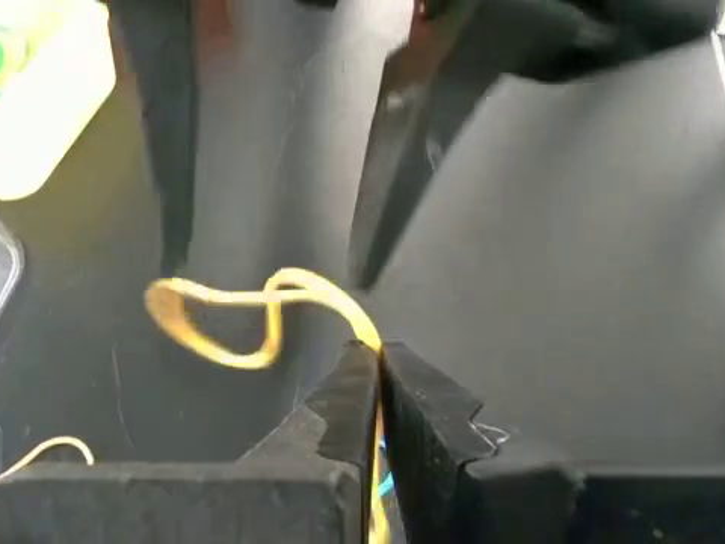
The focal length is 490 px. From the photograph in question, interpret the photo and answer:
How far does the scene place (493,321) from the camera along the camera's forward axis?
27.3cm

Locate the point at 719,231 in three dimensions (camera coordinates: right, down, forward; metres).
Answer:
(0.233, -0.026, 0.332)

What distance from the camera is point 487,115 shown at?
337mm

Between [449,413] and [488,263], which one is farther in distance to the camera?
[488,263]

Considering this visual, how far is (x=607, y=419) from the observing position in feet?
0.858

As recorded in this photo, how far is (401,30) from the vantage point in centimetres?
35.8

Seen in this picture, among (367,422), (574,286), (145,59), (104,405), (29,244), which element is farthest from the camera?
(574,286)

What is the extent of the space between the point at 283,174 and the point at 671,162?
269 mm

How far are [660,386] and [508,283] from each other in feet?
0.322

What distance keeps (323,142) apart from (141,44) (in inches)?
8.58

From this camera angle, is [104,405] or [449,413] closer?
[449,413]

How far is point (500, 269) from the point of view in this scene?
288mm

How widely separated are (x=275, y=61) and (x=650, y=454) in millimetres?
320

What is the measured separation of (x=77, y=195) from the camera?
10.31 inches

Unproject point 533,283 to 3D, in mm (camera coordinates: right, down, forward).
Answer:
(98, 7, 288)

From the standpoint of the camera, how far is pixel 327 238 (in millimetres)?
277

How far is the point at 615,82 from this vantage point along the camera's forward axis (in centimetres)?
37.5

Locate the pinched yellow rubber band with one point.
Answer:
(262, 309)
